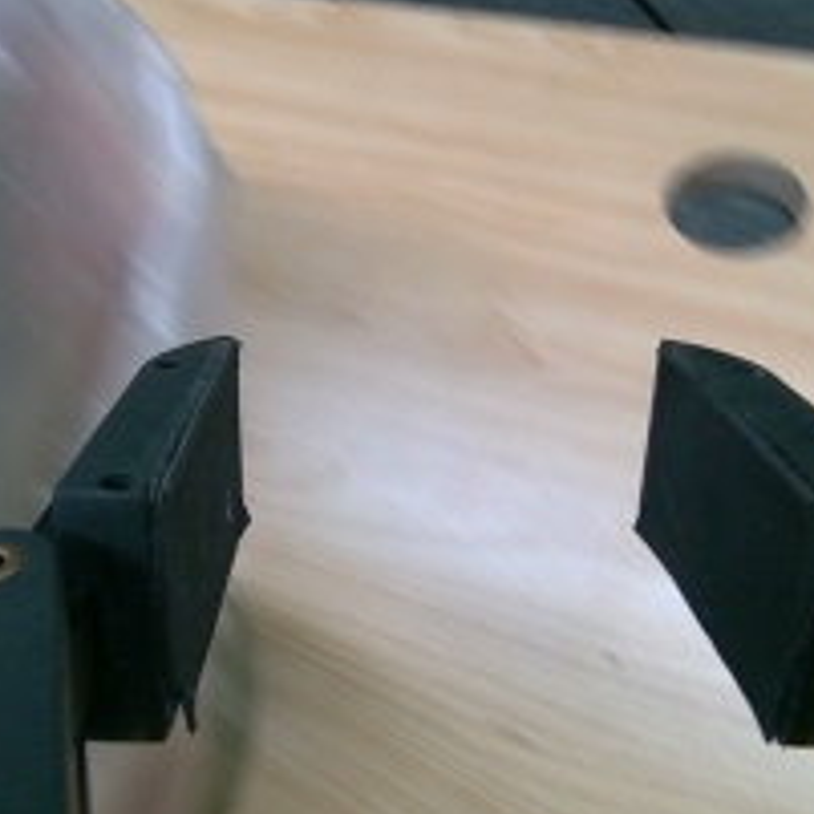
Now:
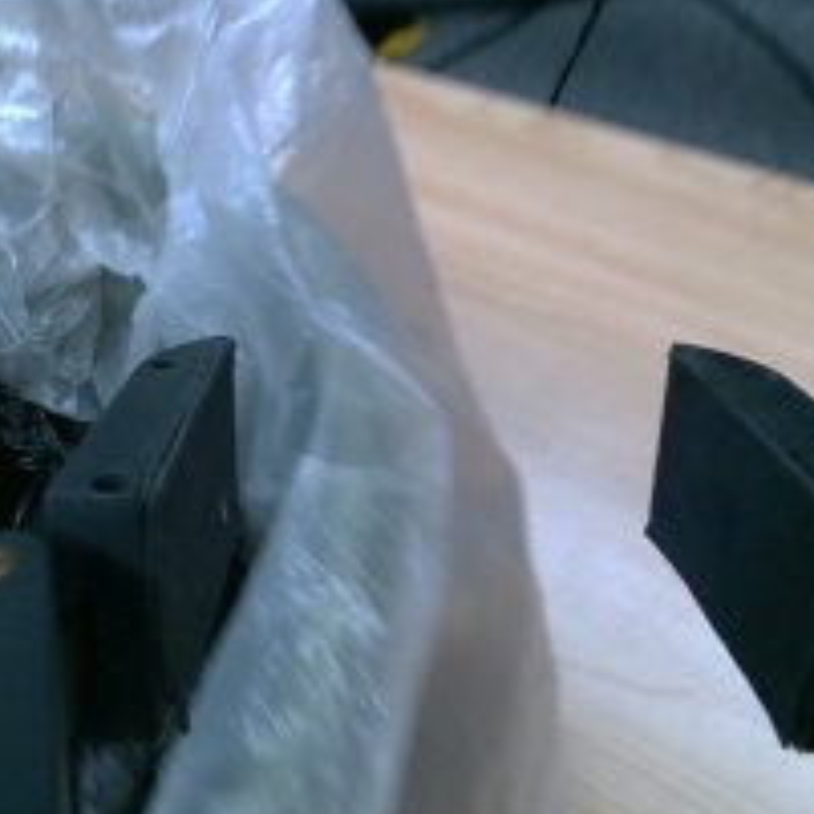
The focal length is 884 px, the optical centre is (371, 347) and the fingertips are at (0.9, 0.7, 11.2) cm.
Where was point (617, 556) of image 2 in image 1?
[442, 417]
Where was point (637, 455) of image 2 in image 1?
[456, 316]
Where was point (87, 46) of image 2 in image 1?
out of view
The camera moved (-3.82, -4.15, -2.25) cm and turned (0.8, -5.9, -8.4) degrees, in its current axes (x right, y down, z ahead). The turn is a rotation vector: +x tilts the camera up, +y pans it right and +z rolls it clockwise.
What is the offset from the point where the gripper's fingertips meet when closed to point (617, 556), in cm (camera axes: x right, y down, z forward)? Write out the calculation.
Same point in image 1: (442, 417)
Lens distortion: small
Without the rotation = (442, 417) rotated by (-0.8, 5.9, 8.4) degrees = (522, 447)
Shift in y = 447 − 556 = -109 px
Pixels from centre = 447 − 347 = 100 px
Depth = (focal length × move down − pixels from centre × move ahead) / shift = (884 × (-4.15) − 100 × (-2.25)) / (-109) = (-3668.6 − (-225)) / (-109) = -3443.6 / (-109) = 31.6 cm
Right of the camera = (x − centre x) × depth / focal length = (617 − 371) × 31.6 / 884 = 8.8 cm
Down from the camera = (y − centre y) × depth / focal length = (556 − 347) × 31.6 / 884 = 7.5 cm
Offset = (right, down, depth) − fingertips = (8.8, 7.5, 31.6) − (0.9, 0.7, 11.2) = (7.9, 6.8, 20.4) cm
Would the fingertips close on that exact spot? no
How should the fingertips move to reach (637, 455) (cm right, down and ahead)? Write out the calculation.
Same point in image 1: (456, 316)
Lens distortion: small
Without the rotation = (456, 316) rotated by (-0.8, 5.9, 8.4) degrees = (552, 348)
Shift in y = 348 − 455 = -107 px
Pixels from centre = 348 − 347 = 1 px
Depth = (focal length × move down − pixels from centre × move ahead) / shift = (884 × (-4.15) − 1 × (-2.25)) / (-107) = (-3668.6 − (-2.25)) / (-107) = -3666.35 / (-107) = 34.3 cm
Right of the camera = (x − centre x) × depth / focal length = (637 − 371) × 34.3 / 884 = 10.3 cm
Down from the camera = (y − centre y) × depth / focal length = (455 − 347) × 34.3 / 884 = 4.2 cm
Offset = (right, down, depth) − fingertips = (10.3, 4.2, 34.3) − (0.9, 0.7, 11.2) = (9.4, 3.5, 23.1) cm
Would the fingertips close on that exact spot? no
